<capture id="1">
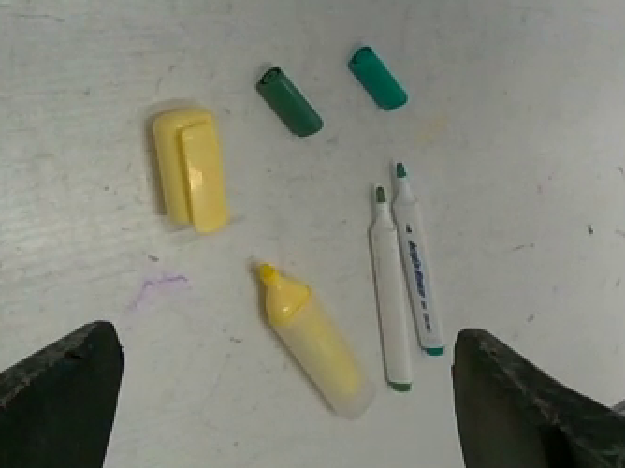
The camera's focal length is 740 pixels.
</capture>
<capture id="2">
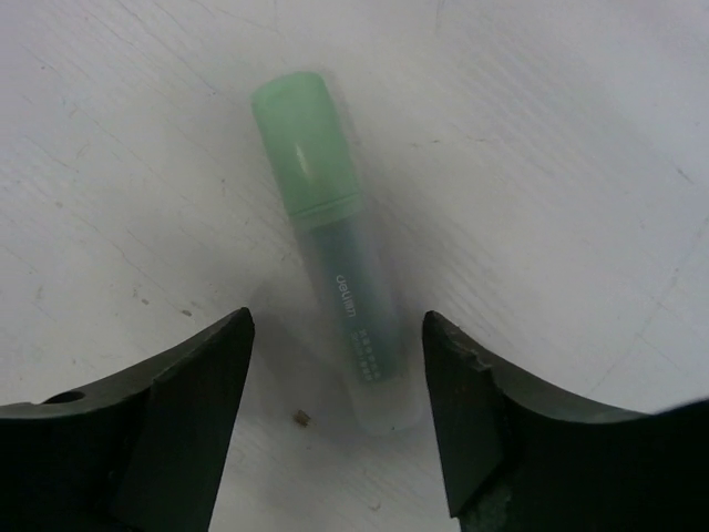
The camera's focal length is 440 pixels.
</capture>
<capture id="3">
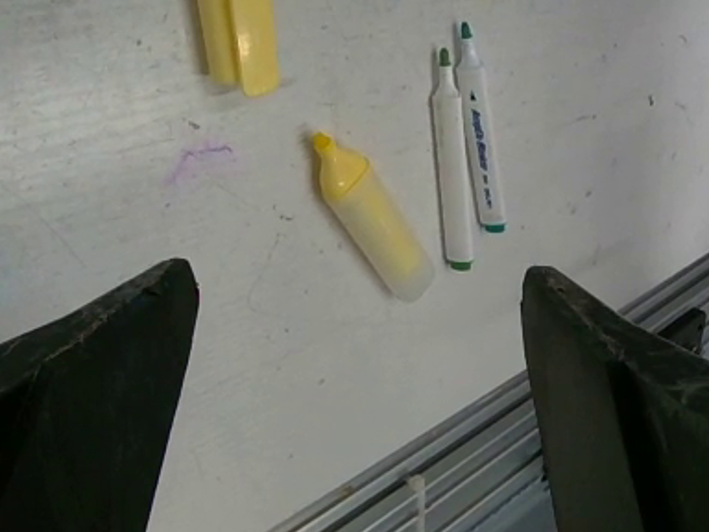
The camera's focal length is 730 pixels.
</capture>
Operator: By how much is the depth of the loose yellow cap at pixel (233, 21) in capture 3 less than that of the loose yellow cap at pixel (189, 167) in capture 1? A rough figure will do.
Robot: 4 centimetres
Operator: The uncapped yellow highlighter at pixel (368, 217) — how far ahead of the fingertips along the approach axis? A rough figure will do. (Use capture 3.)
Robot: 10 centimetres
